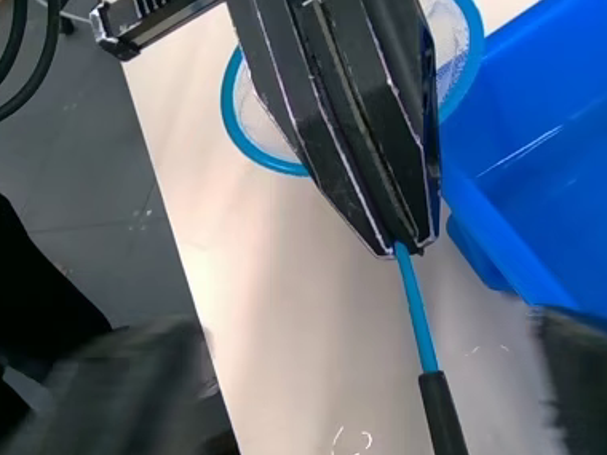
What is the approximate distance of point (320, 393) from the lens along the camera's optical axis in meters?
0.281

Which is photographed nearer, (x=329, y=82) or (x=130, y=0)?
(x=329, y=82)

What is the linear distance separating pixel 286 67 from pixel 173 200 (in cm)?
29.1

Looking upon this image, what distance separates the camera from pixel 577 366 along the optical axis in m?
0.081

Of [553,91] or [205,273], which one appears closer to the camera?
[553,91]

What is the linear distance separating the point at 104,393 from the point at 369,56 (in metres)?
0.080

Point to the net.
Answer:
[454,39]

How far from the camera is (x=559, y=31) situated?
0.239 m

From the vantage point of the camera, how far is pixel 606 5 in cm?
23.9

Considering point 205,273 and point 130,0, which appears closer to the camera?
point 130,0

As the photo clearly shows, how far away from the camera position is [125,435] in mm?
64

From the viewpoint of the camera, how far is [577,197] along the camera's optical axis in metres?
0.257

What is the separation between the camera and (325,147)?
0.411 feet

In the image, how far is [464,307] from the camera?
0.264 m

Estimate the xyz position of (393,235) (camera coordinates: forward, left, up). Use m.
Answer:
(0.128, -0.019, -0.002)

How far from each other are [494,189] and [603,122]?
0.179ft

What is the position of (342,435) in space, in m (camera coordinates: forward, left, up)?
(0.265, -0.017, -0.090)

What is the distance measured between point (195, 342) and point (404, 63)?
66 millimetres
